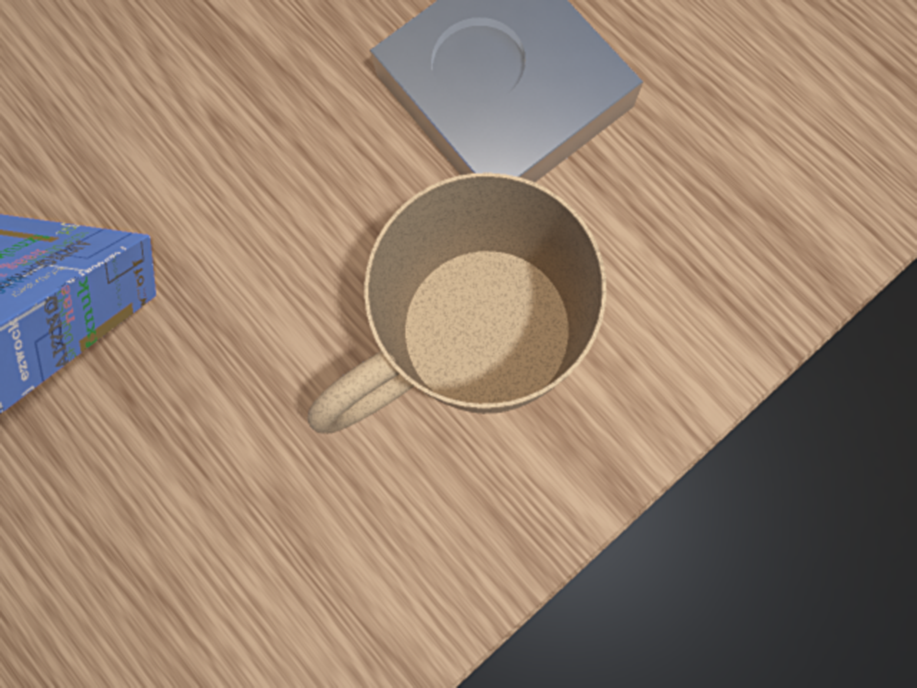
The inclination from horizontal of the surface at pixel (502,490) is 0°.
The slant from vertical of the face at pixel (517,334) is 90°.
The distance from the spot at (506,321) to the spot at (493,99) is 0.094 m.
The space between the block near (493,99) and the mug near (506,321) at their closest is 0.015 m.
